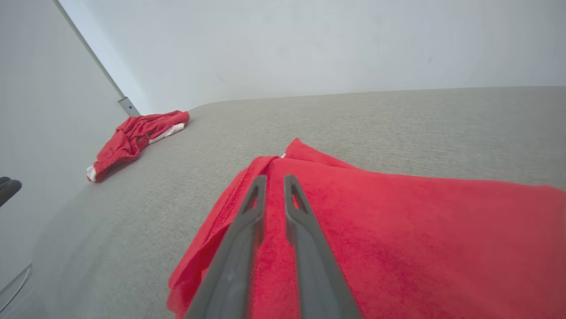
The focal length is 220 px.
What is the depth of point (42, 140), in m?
0.724
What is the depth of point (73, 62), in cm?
78.2
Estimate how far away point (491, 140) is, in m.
0.189
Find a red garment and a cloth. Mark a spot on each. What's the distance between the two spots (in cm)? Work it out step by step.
Red garment: at (449, 245), depth ~ 11.5 cm
Cloth: at (142, 130), depth ~ 45.3 cm
Offset across the image ~ 41.2 cm
Depth offset = 45.3 - 11.5 = 33.8 cm
Total distance = sqrt(offset across the image**2 + depth offset**2) = sqrt(41.2**2 + 33.8**2) = 53.3 cm
